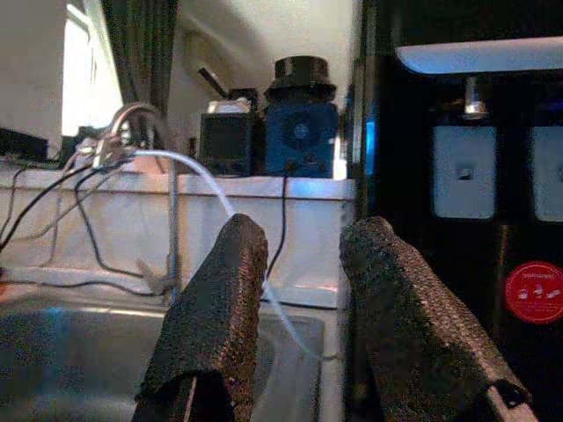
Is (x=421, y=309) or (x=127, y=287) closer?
(x=421, y=309)

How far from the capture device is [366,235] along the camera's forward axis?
0.095 m

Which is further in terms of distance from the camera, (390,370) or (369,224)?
(369,224)

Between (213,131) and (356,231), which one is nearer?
(356,231)

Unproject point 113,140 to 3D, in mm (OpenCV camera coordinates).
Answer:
(-203, -82, 439)

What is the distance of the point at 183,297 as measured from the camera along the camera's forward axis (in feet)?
0.232

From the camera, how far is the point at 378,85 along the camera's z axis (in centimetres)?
22.4

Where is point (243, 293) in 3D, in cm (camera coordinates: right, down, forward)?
(-0.7, 1.7, 6.9)

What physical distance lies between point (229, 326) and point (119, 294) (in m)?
0.672

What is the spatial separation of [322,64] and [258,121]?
0.194m

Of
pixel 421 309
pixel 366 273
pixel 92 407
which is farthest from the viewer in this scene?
pixel 92 407

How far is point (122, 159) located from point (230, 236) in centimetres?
39.3

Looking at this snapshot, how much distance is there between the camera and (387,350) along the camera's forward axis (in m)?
0.074

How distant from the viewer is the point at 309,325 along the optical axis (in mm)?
515

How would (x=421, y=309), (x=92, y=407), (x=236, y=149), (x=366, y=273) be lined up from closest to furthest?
(x=421, y=309)
(x=366, y=273)
(x=92, y=407)
(x=236, y=149)

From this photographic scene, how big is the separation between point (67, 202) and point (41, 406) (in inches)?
13.41

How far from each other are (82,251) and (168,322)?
0.716 metres

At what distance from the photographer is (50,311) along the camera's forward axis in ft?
1.890

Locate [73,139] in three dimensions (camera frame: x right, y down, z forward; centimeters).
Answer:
(-43.0, -14.1, 74.6)

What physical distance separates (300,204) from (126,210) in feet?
1.068

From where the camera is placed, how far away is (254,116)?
0.737 m

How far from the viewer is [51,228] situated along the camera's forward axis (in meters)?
0.675

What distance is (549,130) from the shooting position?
0.702 feet
